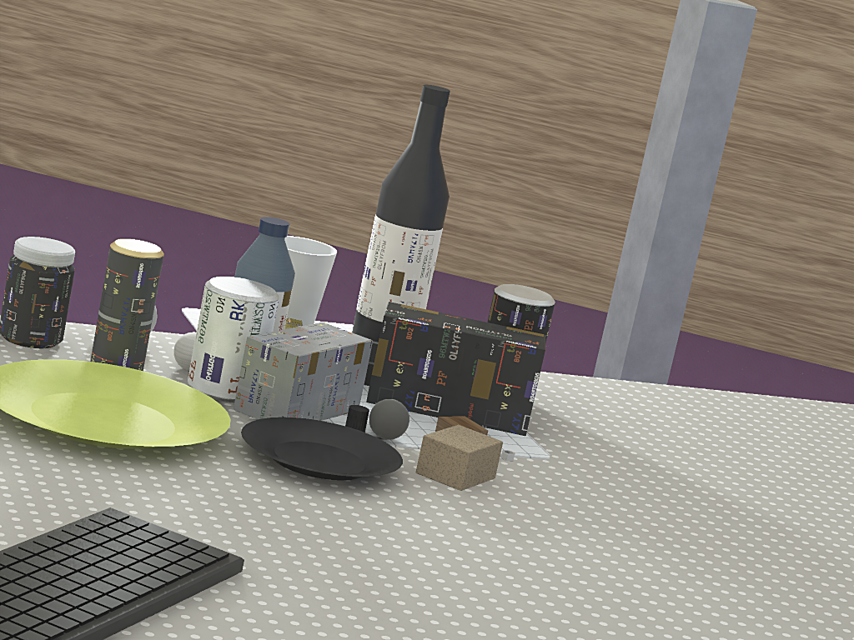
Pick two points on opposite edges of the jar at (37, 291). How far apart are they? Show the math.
Actual span ~ 11.1 cm
Opposite edges: (28, 347), (46, 238)
Apparent span = sqrt((46 - 28)**2 + (347 - 238)**2) = 110 px
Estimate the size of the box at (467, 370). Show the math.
Actual span ~ 16.8 cm
Opposite edges: (376, 351), (536, 385)
Apparent span = sqrt((536 - 376)**2 + (385 - 351)**2) = 164 px
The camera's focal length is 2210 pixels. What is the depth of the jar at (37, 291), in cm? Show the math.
Distance from the camera = focal length * actual span / apparent span = 2210 * 11.1 / 110 = 223.0 cm
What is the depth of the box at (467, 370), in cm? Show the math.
Distance from the camera = focal length * actual span / apparent span = 2210 * 16.8 / 164 = 226.4 cm
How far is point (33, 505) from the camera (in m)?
1.81
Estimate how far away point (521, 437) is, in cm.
226.2
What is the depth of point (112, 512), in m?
1.78
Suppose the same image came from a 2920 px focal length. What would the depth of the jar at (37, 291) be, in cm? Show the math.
Distance from the camera = focal length * actual span / apparent span = 2920 * 11.1 / 110 = 294.7 cm
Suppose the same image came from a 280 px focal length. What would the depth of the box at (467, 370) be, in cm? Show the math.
Distance from the camera = focal length * actual span / apparent span = 280 * 16.8 / 164 = 28.7 cm
